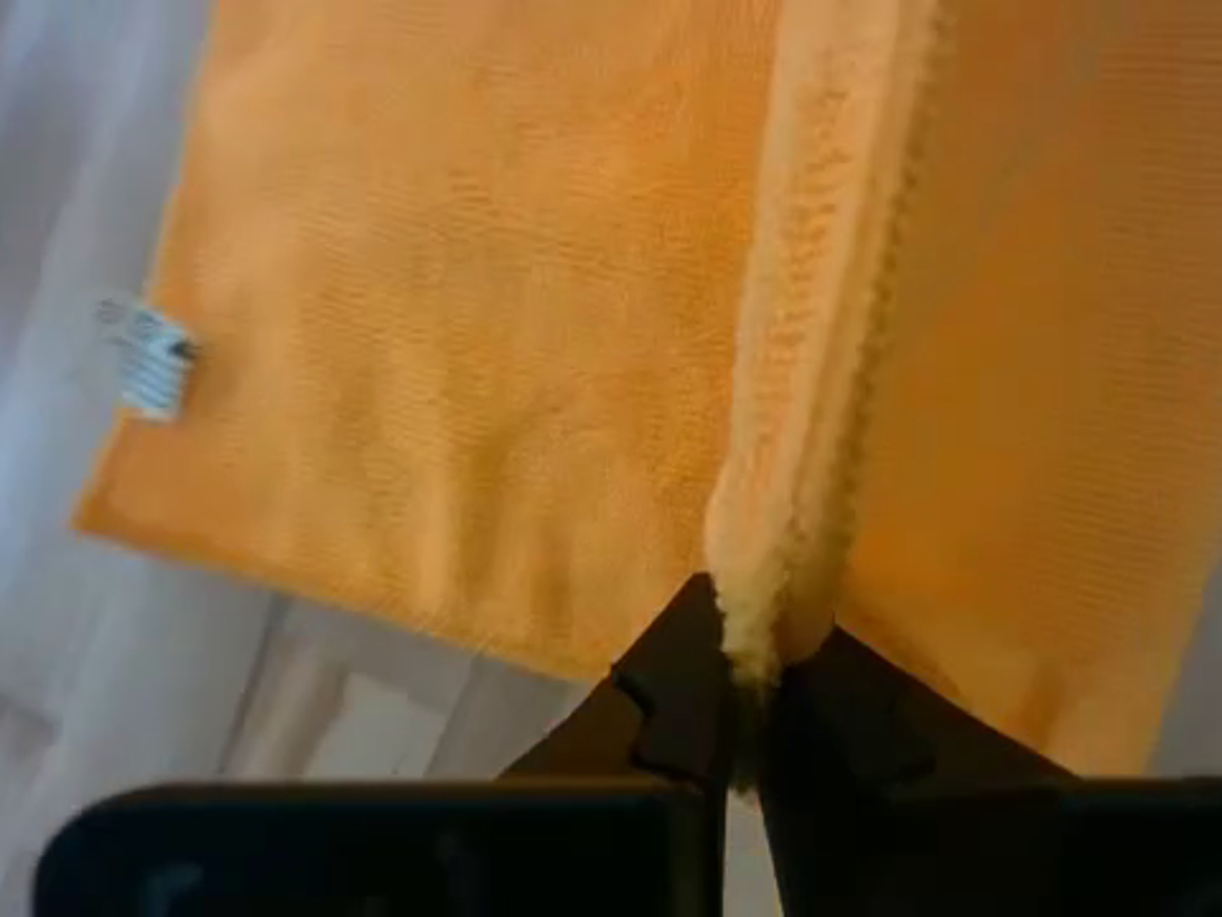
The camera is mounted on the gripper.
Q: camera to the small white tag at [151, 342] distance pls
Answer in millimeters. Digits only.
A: 189
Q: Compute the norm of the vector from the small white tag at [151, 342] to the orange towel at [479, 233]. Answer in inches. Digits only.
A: 3.3
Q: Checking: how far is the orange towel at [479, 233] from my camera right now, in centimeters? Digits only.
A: 17.1
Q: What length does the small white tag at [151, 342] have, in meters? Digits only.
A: 0.029
